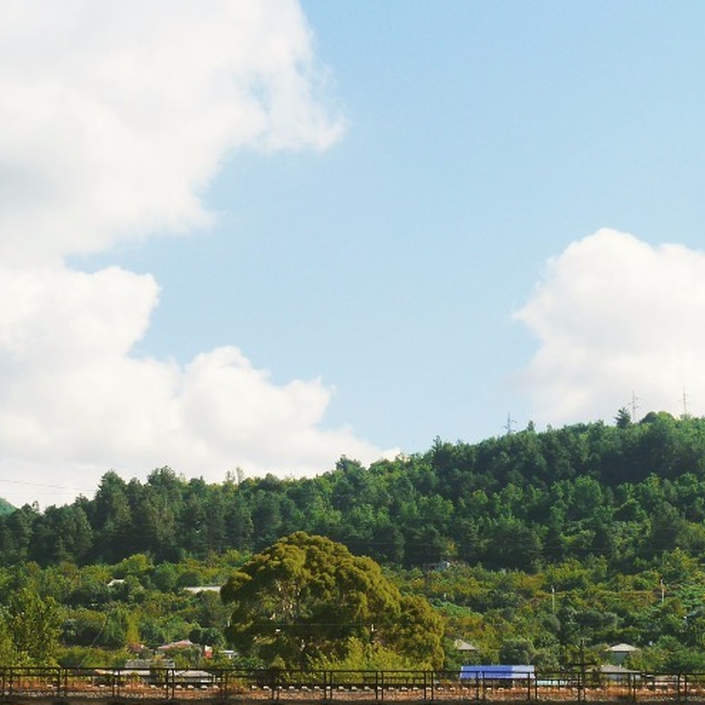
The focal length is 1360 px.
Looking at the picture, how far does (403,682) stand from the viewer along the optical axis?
61751 mm

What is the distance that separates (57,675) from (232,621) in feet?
71.6

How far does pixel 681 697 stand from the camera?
59042mm

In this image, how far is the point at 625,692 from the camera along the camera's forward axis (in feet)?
195

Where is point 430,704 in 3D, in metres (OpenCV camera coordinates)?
(3.08, 14.16, 55.77)

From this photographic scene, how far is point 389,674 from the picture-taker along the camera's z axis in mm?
57616

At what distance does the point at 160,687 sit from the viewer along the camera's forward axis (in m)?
54.4

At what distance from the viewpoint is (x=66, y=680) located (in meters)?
53.5

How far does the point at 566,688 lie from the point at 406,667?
9.47m

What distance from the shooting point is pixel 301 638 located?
7113 centimetres

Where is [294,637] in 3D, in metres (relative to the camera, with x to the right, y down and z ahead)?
(-3.09, 14.80, 71.16)

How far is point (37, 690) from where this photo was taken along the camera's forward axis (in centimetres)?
5323

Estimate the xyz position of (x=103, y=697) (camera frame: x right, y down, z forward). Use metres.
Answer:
(-9.66, 13.35, 52.49)

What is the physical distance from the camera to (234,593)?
239 ft
